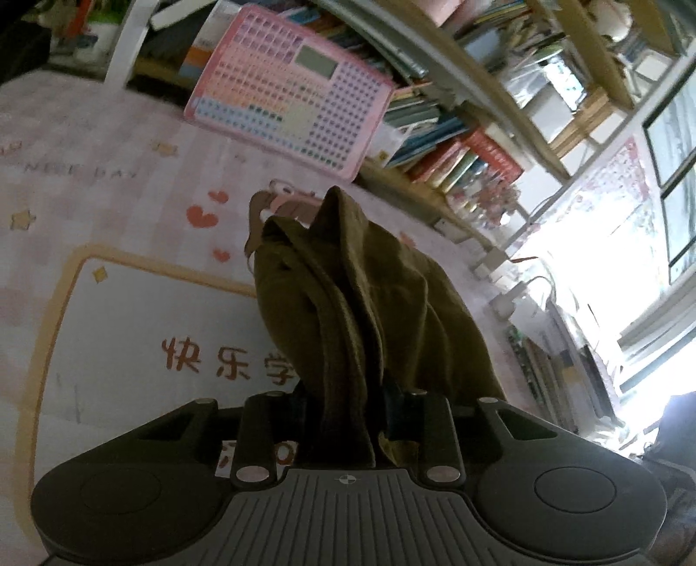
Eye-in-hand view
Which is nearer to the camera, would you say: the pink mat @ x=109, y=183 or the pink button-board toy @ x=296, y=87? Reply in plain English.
The pink mat sits closer.
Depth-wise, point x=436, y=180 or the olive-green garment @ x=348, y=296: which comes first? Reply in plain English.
The olive-green garment @ x=348, y=296 is closest.
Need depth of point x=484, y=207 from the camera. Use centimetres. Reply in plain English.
71.2 cm or so.
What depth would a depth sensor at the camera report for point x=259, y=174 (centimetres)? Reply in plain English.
Estimated at 39.2 cm.
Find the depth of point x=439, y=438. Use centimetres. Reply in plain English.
Close to 7.2 cm.
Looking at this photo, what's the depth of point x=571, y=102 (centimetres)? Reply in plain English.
I'd estimate 46.3 cm.
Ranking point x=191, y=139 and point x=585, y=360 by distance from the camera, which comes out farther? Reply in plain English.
That would be point x=585, y=360.
